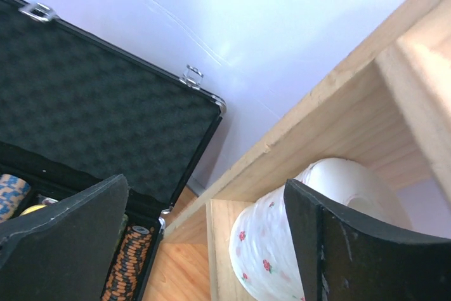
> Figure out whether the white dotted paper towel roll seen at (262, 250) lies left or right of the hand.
right
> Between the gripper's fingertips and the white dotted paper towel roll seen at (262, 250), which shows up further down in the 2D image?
the white dotted paper towel roll seen at (262, 250)
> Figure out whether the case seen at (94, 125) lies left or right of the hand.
left
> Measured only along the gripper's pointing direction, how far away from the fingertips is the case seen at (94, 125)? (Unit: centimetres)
18.6 centimetres
